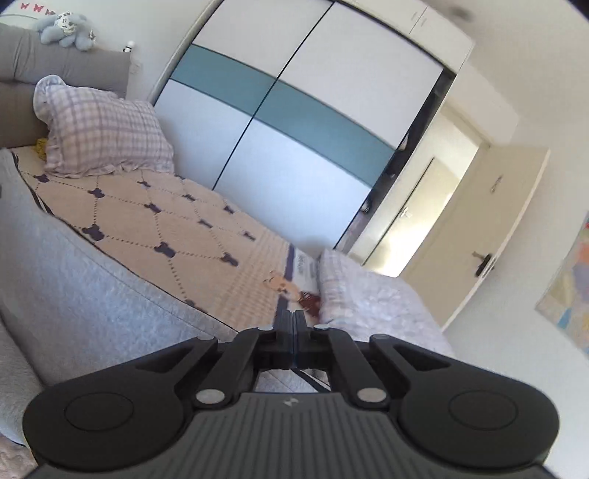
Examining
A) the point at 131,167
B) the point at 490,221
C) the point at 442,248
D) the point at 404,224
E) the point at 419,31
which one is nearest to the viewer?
the point at 131,167

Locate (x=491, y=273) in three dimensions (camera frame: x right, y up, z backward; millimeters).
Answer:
(1391, -163, -1515)

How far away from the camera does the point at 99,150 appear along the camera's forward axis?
722 millimetres

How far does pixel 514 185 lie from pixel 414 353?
2.210 meters

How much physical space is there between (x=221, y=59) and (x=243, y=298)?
5.352 feet

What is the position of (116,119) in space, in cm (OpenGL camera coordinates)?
(-64.5, 48.5, -78.4)

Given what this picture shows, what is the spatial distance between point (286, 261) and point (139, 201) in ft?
1.803

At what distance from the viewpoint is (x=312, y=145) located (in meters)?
1.575

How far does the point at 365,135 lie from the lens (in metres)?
1.521

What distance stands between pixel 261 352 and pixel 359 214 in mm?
1680

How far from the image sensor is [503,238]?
1437 millimetres

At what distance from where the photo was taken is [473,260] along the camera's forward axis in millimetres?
1653

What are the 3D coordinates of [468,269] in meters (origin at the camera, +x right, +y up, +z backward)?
(1.283, -0.138, -1.675)

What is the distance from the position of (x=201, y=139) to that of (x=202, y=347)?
1.814 meters

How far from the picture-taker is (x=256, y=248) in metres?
0.951

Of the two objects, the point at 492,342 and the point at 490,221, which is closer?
the point at 492,342

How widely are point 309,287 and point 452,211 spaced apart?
1987mm

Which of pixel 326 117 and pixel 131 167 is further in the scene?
pixel 326 117

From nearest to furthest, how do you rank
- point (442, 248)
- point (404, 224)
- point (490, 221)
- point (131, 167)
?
point (131, 167) → point (490, 221) → point (442, 248) → point (404, 224)

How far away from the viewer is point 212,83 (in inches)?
59.71

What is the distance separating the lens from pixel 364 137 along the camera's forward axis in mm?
1525

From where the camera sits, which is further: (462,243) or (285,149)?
(462,243)

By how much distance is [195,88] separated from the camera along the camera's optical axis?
1.536 meters
